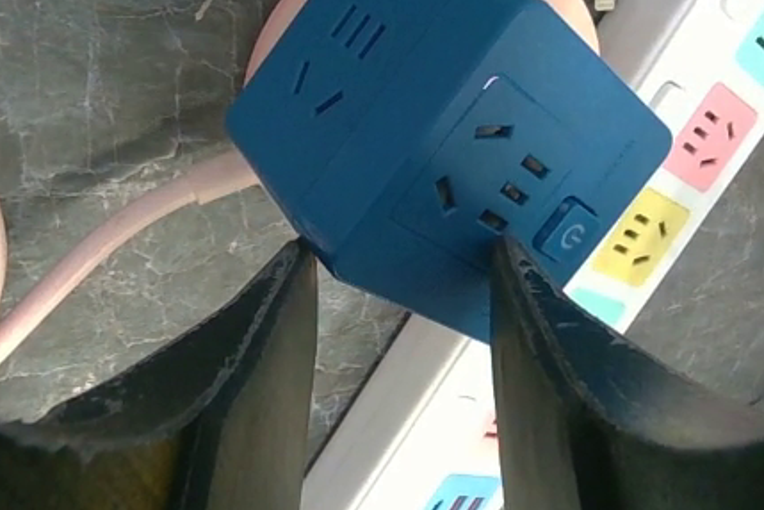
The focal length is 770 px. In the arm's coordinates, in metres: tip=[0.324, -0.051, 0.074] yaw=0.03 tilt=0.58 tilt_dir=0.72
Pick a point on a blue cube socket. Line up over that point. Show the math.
Blue cube socket: pixel (437, 125)
Spot straight below the gripper: (399, 255)
Error right in the image ≈ 0.002 m
Error up in the image ≈ 0.033 m
Image right, in the arm's axes = (cos(yaw), sin(yaw)) = (cos(0.03), sin(0.03)) = (1.000, 0.030)
Image up, in the arm's axes = (-sin(yaw), cos(yaw)) = (-0.030, 1.000)
Move = error right × image right + error up × image up = 0.002 × (1.000, 0.030) + 0.033 × (-0.030, 1.000) = (0.001, 0.033) m
New position = tip + move = (0.324, -0.051) + (0.001, 0.033) = (0.325, -0.018) m
Length of the move = √(0.001² + 0.033²) = 0.033 m
Lined up before moving (within 0.02 m)? 0.033 ≥ 0.02, so no
